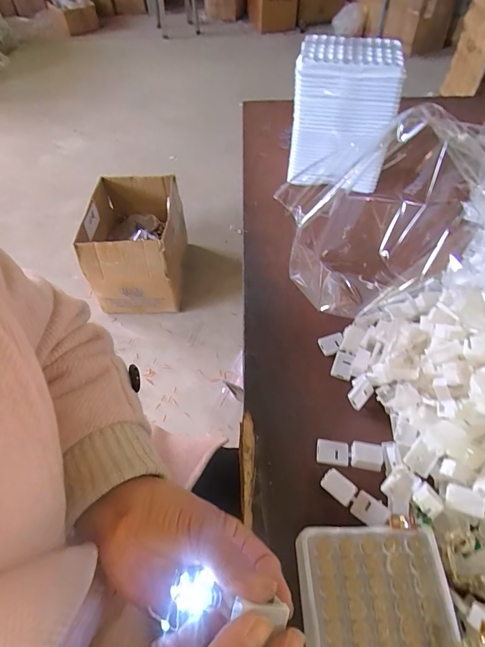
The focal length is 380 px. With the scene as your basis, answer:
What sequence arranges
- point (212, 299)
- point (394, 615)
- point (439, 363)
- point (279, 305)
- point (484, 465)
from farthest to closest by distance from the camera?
point (212, 299), point (279, 305), point (439, 363), point (484, 465), point (394, 615)

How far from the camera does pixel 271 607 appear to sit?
0.191 m

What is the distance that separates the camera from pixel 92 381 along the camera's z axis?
1.029 ft

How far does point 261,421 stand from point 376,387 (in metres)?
0.114

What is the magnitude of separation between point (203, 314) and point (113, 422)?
1070 millimetres

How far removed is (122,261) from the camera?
3.837ft

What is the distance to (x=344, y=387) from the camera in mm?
378

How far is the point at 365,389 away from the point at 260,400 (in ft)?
0.335

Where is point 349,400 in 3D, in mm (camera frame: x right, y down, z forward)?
(101, 72, 358)

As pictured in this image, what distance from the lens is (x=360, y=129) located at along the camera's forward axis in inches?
20.12

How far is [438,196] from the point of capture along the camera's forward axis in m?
0.436

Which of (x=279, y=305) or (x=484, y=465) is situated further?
(x=279, y=305)

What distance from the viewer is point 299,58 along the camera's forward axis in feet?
1.513

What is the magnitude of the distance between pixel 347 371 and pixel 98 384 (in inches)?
9.22

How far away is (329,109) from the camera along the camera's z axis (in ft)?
1.651

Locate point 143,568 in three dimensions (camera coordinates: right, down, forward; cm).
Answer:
(-6.0, 14.8, 23.1)

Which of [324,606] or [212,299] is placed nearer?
[324,606]

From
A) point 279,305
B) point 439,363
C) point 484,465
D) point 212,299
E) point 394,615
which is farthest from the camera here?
point 212,299

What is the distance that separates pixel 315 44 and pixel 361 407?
450 millimetres

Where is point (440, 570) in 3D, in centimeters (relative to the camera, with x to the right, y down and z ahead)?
(13.5, 16.8, 26.0)

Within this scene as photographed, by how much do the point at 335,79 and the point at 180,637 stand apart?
0.549 meters

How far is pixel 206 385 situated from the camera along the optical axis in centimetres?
118.6
